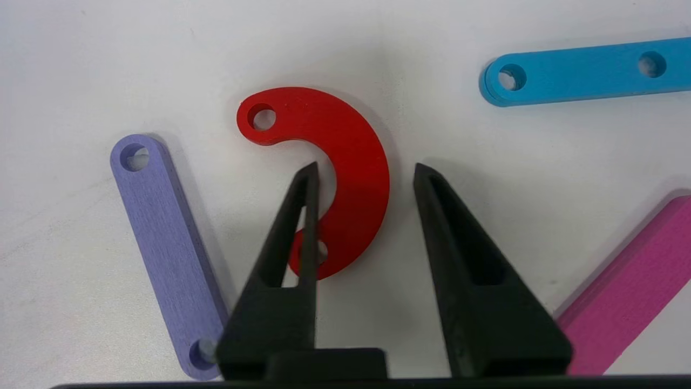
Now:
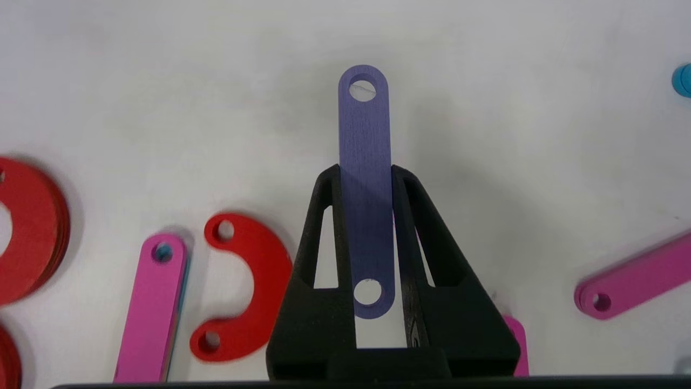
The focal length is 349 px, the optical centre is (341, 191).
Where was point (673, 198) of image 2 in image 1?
[542, 250]
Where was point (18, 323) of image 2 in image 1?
out of view
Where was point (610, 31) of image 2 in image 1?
[378, 51]
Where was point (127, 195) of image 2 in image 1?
out of view
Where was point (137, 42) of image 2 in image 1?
out of view
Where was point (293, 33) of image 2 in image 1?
out of view
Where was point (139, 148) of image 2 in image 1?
out of view
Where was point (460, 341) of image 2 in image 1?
on the gripper
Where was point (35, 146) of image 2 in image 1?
out of view
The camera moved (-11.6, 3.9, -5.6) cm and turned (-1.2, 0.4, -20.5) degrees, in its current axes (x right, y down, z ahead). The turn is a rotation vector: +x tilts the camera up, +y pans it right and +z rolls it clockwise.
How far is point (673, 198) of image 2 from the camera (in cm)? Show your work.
Same point in image 1: (542, 250)
Lens distortion: small
Without the rotation = (542, 250) rotated by (1.2, -0.4, 20.5) degrees = (506, 308)
Parallax in x = 506 - 673 = -167 px
Pixels from centre = 506 - 341 = 165 px
Depth = (focal length × move right - pixels from centre × move ahead) / parallax = (349 × (-11.6) - 165 × (-5.6)) / (-167) = (-4048.4 - (-924)) / (-167) = -3124.4 / (-167) = 18.7 cm
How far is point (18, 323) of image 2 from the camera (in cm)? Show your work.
Same point in image 1: out of view, so can't triangulate
Estimated depth ≈ 16.3 cm
